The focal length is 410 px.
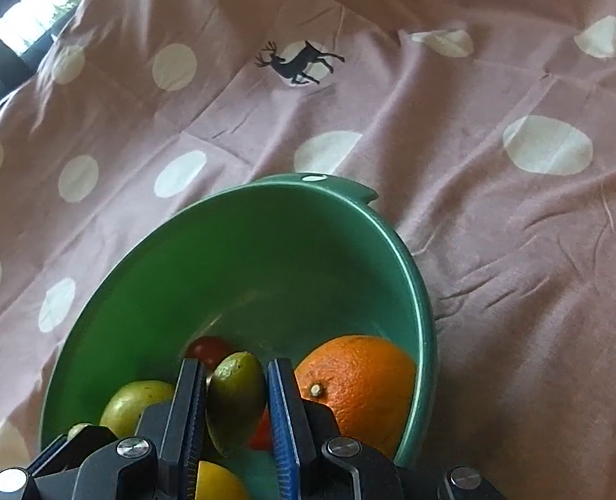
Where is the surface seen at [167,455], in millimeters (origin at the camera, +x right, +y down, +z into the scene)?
(-27, 42, 71)

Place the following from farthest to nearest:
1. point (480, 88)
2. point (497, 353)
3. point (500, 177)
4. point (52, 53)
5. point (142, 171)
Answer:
point (52, 53) → point (142, 171) → point (480, 88) → point (500, 177) → point (497, 353)

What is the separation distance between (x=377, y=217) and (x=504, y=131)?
0.19 m

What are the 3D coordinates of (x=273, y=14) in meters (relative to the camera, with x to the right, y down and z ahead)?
(-0.032, -0.297, 0.449)

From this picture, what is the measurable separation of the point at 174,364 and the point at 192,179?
213mm

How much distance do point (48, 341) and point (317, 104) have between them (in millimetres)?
366

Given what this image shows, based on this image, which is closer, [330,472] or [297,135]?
[330,472]

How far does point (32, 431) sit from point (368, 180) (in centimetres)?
33.1

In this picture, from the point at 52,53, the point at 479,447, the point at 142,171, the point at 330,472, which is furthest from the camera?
the point at 52,53

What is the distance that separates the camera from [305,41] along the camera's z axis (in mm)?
451

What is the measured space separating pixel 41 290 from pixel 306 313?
0.36 m

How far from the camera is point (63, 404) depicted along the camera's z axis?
0.19 meters

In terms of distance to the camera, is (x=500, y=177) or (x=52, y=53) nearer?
(x=500, y=177)

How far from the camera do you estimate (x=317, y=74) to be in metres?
0.44

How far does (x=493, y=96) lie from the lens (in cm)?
30.4

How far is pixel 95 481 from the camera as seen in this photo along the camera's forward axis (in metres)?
0.06

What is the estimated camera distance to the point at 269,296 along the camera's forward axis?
0.793ft

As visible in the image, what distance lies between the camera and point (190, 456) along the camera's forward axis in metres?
0.07

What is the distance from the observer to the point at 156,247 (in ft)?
0.74

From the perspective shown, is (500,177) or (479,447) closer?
(479,447)

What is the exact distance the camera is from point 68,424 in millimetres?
182

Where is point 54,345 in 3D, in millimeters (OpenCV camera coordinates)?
(-249, 95, 338)

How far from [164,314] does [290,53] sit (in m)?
0.36
